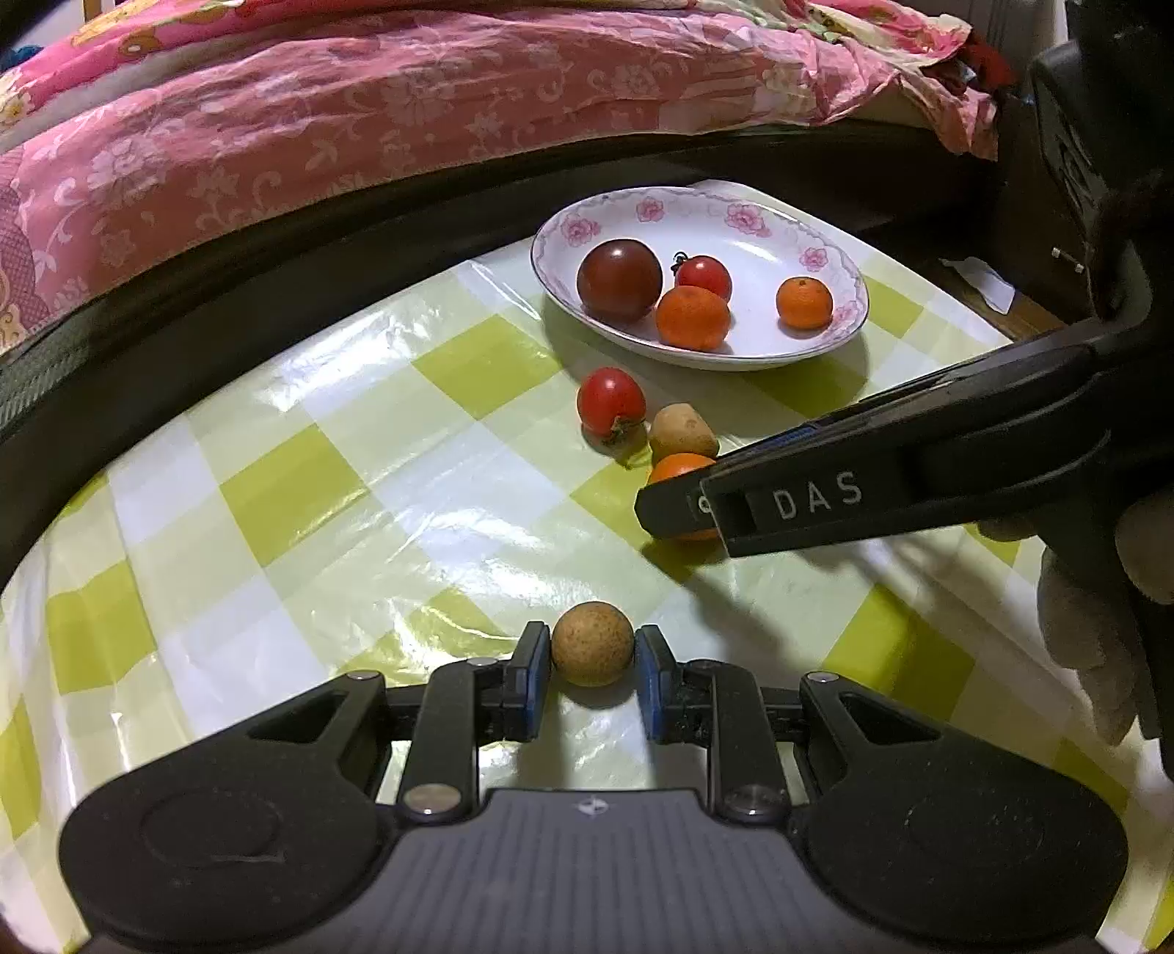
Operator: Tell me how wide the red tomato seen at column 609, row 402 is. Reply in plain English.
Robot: Approximately 0.028m.
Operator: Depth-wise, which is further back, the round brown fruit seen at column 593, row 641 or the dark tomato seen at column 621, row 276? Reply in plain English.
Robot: It would be the dark tomato.
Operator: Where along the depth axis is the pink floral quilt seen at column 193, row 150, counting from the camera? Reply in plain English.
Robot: Approximately 0.169m.
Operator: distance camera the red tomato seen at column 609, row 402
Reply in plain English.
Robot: 0.218m.
